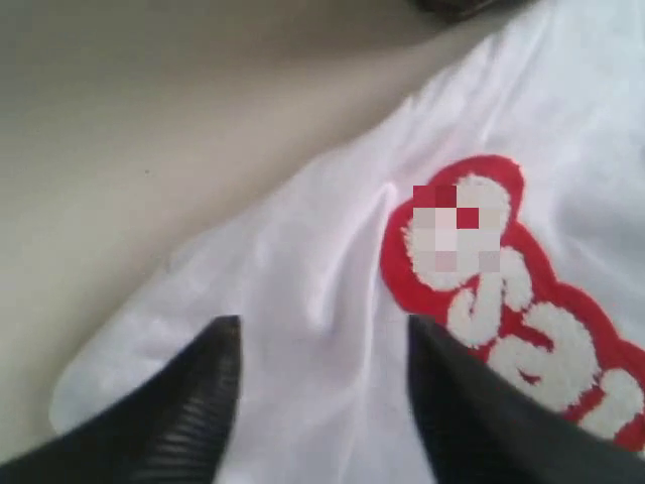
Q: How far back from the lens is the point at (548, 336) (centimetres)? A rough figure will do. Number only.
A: 21
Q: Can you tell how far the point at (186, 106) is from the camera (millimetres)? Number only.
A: 234
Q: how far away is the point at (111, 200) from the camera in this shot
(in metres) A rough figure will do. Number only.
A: 0.23
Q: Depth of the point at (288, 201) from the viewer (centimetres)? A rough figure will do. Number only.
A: 23
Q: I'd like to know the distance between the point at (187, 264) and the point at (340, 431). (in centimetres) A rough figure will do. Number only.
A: 10
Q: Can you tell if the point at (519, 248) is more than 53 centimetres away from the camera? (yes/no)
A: no
